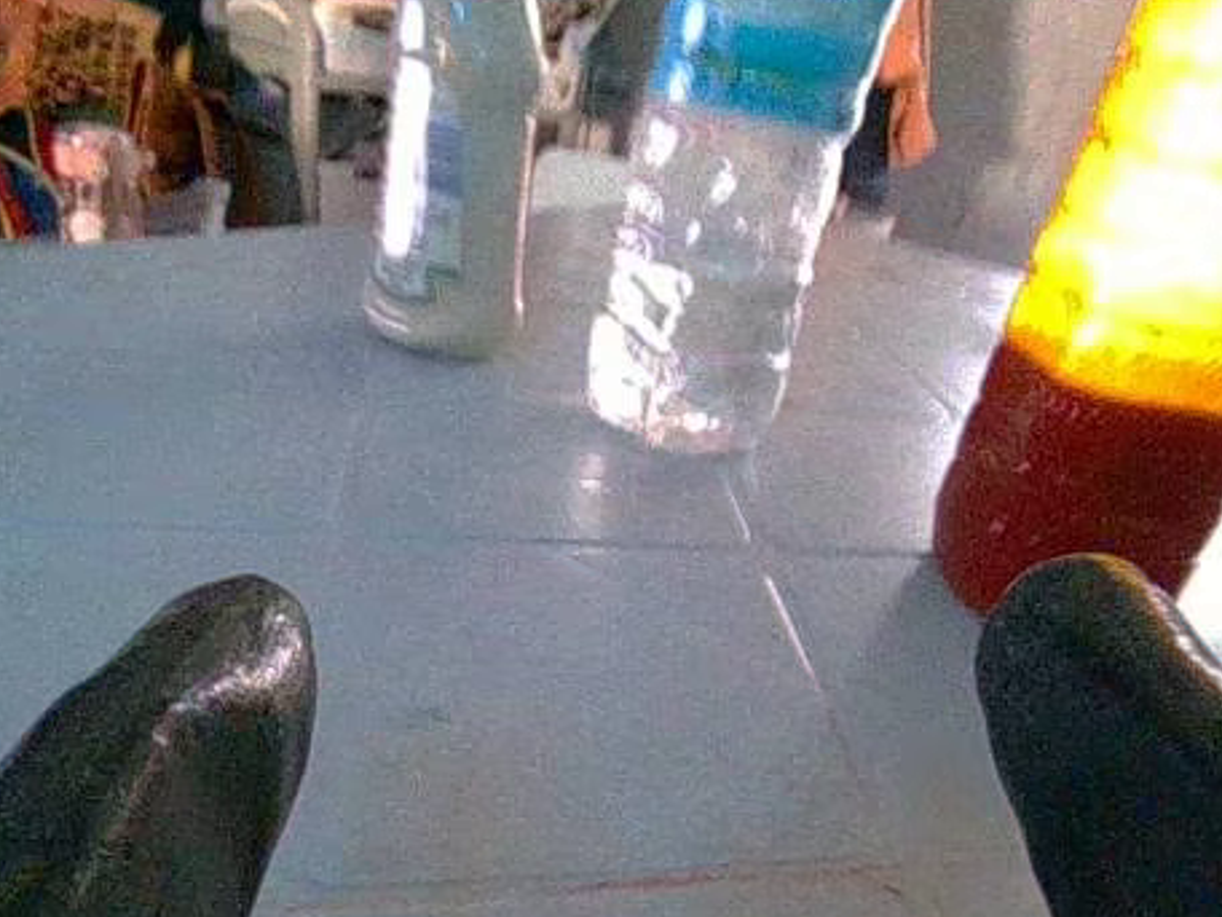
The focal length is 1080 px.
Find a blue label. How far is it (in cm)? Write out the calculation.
Position in the image: (781, 46)
Opposite edges: (667, 8), (883, 49)
Size in pixels = sqrt((883 - 667)**2 + (49 - 8)**2) = 220 px
Actual size ~ 5.6 cm
Distance = focal length * actual size / size in pixels = 1080 * 5.6 / 220 = 27.5 cm
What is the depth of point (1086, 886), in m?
0.082
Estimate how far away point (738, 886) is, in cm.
17.4
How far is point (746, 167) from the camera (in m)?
0.283
